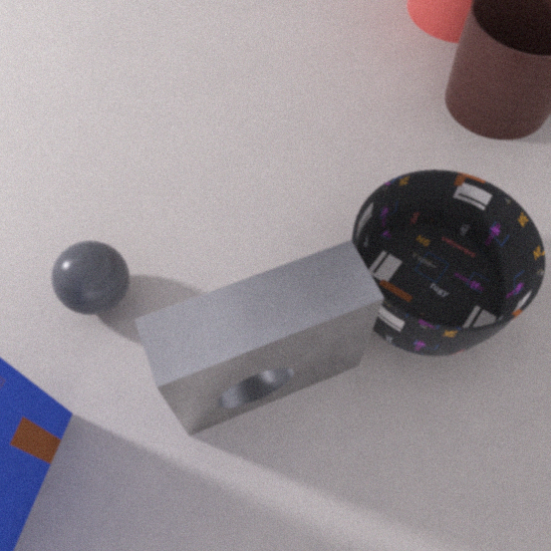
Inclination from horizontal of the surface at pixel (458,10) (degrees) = 88
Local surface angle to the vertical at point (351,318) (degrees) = 0
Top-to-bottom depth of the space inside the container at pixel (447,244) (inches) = 1.6
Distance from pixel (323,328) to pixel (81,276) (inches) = 5.1
